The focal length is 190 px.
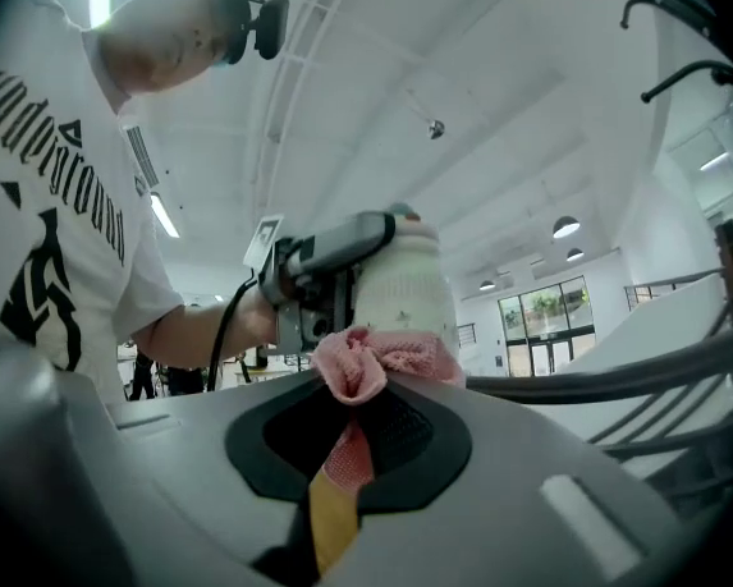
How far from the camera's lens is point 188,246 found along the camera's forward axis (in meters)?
3.223

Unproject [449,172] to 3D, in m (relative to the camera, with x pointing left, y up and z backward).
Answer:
(-1.401, 1.971, -2.684)

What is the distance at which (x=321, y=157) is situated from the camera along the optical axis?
2.237 m

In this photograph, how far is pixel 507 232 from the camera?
408.3 centimetres

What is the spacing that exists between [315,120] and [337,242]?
8.439 feet

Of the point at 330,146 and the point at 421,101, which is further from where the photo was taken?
the point at 330,146

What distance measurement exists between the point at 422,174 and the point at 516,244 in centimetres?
377.9

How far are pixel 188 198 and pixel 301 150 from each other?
6.857 ft

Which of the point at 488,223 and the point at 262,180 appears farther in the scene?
the point at 488,223

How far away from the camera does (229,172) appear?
78.89 inches

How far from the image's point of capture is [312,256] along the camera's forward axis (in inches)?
5.55

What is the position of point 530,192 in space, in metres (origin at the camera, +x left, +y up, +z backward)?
(-3.323, 1.917, -2.890)

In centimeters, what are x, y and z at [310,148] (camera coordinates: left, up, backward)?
(73.5, 188.2, -205.5)

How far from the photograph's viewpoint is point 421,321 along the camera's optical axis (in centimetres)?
11.6

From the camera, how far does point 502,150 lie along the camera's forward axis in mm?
2172

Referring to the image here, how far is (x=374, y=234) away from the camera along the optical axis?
0.366ft

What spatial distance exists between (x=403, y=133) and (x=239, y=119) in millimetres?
2024

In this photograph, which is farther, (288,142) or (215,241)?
(215,241)

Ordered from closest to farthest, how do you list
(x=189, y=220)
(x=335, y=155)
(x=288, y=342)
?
(x=288, y=342) → (x=335, y=155) → (x=189, y=220)

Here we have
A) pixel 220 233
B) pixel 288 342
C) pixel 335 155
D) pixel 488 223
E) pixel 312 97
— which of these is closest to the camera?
pixel 288 342

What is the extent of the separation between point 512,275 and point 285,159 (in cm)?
642.4

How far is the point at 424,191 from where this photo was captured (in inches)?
122.46

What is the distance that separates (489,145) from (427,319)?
3.493m
